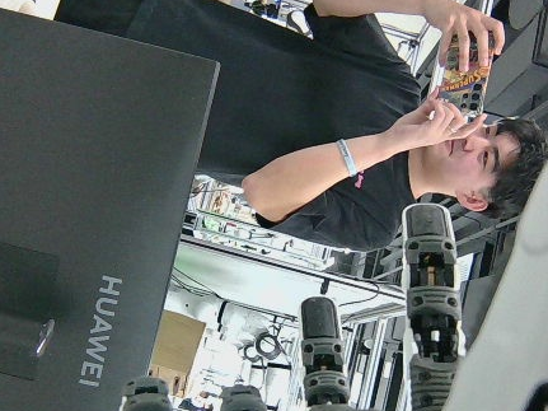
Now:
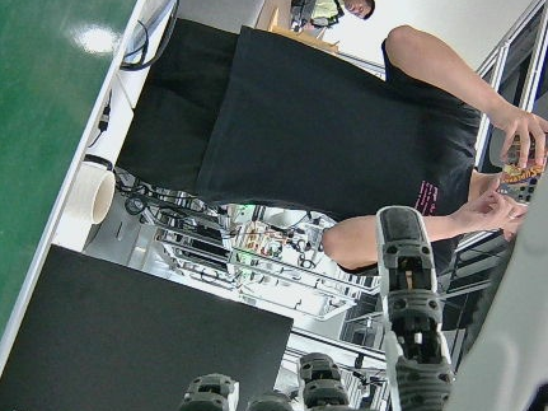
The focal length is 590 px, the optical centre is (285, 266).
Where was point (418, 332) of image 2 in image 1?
moved
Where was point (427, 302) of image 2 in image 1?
moved
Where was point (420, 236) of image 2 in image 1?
moved
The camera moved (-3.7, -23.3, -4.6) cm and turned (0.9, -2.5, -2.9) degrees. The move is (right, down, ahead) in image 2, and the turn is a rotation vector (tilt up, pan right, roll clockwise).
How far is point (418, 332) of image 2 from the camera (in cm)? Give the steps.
In image 1: it moved, so can't triangulate
Depth by eye: about 19.7 cm
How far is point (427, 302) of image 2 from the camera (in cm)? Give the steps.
In image 1: it moved, so can't triangulate
Depth by eye: about 20.1 cm
